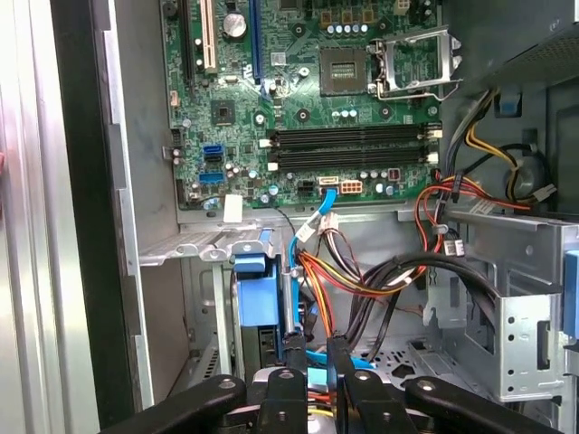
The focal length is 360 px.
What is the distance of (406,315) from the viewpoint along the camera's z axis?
14.65 inches

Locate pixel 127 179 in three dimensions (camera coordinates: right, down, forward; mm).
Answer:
(-84, -22, 185)

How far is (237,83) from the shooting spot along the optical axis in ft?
1.097

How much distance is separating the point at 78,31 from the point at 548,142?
396 mm

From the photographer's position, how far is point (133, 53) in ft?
0.857

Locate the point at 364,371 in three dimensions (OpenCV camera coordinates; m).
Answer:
(0.025, 0.049, 0.117)

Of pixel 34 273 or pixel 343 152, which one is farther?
pixel 34 273

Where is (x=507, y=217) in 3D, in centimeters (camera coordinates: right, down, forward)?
(14.8, -0.3, 24.2)

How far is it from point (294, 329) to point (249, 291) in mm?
40

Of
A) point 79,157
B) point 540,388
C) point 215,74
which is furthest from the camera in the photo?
point 215,74

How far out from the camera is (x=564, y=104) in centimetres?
32.6

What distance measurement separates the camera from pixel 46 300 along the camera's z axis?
1.203ft

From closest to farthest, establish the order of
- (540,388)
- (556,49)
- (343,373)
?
1. (343,373)
2. (540,388)
3. (556,49)

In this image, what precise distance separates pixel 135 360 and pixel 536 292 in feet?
0.789

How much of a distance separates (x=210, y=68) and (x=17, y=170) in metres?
0.222

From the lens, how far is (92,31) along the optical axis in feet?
0.558

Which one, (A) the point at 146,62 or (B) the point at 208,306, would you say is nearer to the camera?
(A) the point at 146,62

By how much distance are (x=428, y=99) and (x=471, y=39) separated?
0.060m

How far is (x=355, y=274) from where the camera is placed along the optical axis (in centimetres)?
32.3

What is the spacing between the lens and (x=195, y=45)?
1.068 ft

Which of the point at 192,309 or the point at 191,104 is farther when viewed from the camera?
the point at 192,309

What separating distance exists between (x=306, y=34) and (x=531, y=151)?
24.7cm

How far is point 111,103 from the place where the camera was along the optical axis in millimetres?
181
